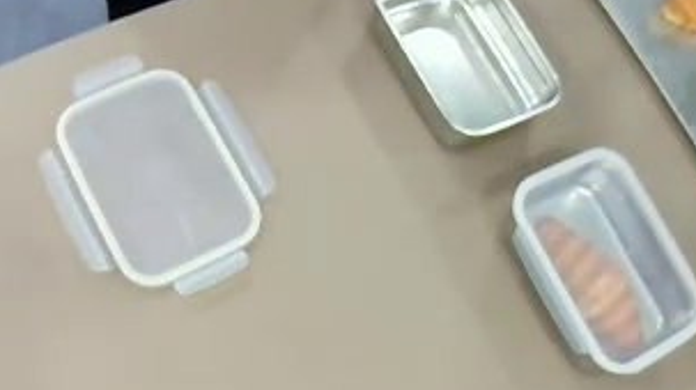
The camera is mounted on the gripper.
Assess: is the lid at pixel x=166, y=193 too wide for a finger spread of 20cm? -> No.
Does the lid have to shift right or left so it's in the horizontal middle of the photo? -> right
